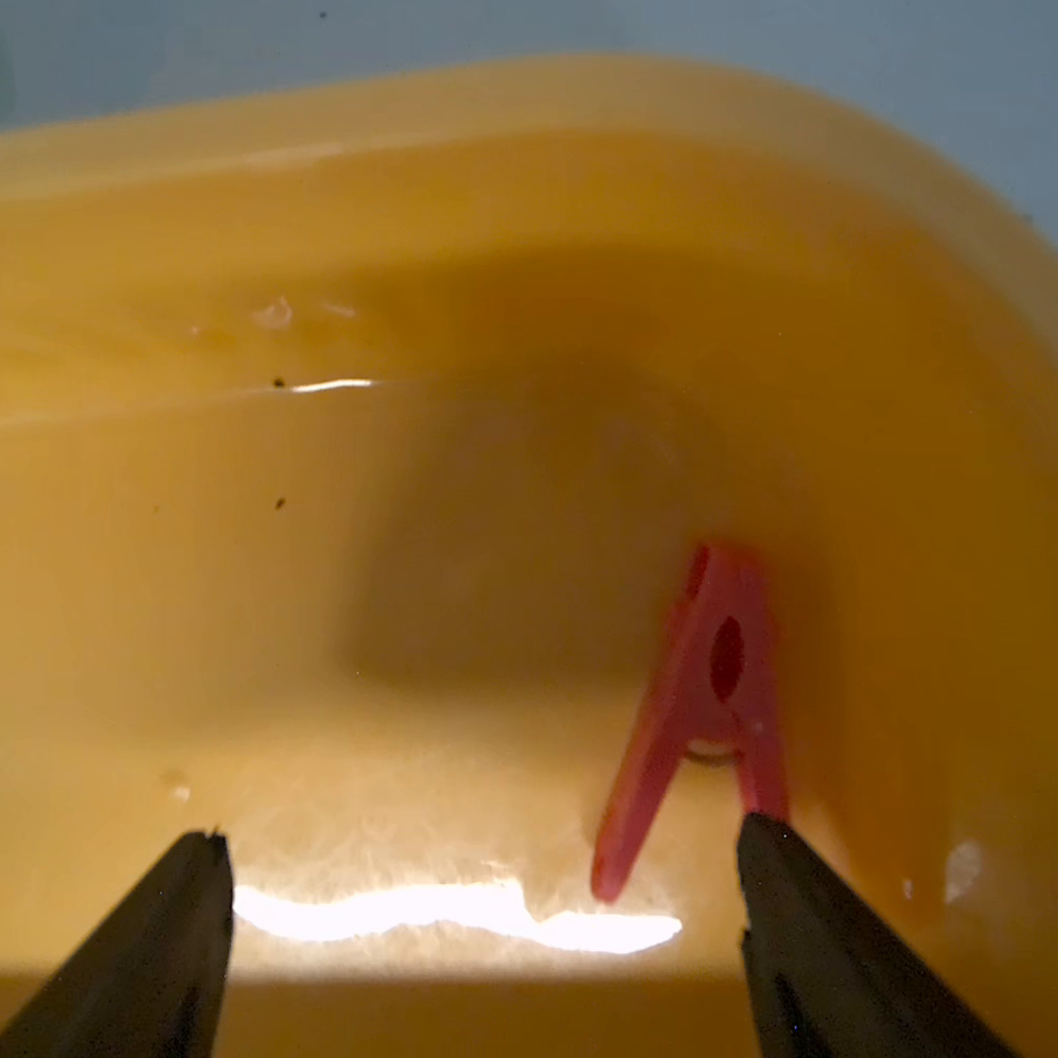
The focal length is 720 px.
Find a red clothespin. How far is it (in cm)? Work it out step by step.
Pixel: (706, 701)
Opposite edges: (638, 713), (782, 760)
Size in the image = √((782 - 638)² + (760 - 713)²) = 151 px
Physical size ≈ 2.4 cm
Distance = focal length × physical size / size in the image = 720 × 2.4 / 151 = 11.4 cm
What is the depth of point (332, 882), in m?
0.128
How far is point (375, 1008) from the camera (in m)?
0.126
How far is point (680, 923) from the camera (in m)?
0.120
